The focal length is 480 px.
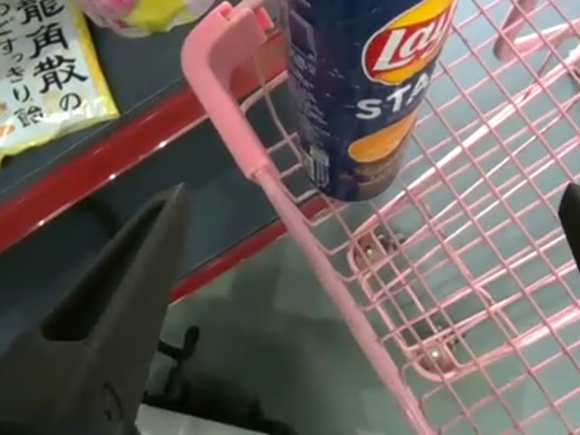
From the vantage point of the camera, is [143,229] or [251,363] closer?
[143,229]

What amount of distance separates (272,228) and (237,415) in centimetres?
36.3

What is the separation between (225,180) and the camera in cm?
88.5

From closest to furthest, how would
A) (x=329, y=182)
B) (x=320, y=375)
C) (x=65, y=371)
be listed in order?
(x=65, y=371) → (x=329, y=182) → (x=320, y=375)

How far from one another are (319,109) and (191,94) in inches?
11.78

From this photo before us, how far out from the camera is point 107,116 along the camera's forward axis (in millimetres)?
478

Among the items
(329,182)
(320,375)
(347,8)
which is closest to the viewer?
(347,8)

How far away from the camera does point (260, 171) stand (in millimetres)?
218

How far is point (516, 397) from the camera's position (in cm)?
80.4

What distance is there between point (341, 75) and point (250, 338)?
31.62 inches

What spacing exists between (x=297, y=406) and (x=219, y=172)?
0.46 m

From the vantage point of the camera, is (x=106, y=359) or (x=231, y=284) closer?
(x=106, y=359)

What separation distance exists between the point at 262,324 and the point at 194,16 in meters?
0.59

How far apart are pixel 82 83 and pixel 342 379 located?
0.66 m

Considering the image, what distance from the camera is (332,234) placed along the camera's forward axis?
0.95 meters

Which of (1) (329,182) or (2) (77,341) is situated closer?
(2) (77,341)

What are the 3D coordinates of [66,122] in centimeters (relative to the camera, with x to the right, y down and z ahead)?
(-21.0, -9.0, 48.0)

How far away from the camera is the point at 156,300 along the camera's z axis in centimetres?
10.4

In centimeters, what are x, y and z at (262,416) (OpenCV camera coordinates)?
(-4.9, 37.4, 91.0)

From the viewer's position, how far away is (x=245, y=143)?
8.73 inches

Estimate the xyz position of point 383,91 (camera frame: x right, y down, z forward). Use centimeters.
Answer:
(3.7, -4.9, 18.7)

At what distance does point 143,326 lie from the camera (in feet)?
0.32

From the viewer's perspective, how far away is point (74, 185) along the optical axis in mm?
510
